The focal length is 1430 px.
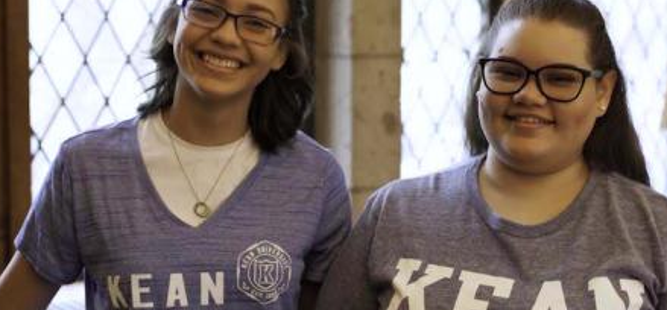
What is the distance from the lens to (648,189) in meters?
1.82

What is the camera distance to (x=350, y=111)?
11.1 ft

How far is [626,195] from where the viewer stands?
180cm

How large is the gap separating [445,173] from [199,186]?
1.09ft

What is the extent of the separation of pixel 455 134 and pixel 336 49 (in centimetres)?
56

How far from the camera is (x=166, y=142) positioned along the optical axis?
1.80 meters

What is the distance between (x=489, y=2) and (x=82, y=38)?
1246 millimetres

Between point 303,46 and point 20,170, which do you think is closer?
point 303,46

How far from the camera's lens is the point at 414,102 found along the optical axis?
3748mm

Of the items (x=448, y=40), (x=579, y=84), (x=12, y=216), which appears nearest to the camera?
(x=579, y=84)

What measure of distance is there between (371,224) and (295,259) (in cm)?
12

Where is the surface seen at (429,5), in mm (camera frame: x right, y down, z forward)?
(251, -393, 3753)

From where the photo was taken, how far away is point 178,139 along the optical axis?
5.90ft

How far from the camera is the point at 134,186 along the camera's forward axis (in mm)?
1762

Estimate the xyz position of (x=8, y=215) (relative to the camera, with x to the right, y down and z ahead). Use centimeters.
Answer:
(-65, 12, 291)

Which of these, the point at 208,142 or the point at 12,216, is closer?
the point at 208,142

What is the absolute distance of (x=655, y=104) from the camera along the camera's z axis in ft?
14.3

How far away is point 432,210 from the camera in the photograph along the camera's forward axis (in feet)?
5.98

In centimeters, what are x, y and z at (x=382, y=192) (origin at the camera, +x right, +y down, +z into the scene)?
(6, 5, 188)

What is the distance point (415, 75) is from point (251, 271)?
206cm

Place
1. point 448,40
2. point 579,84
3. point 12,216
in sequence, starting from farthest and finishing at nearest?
point 448,40 → point 12,216 → point 579,84

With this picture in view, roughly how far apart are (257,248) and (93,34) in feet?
4.96
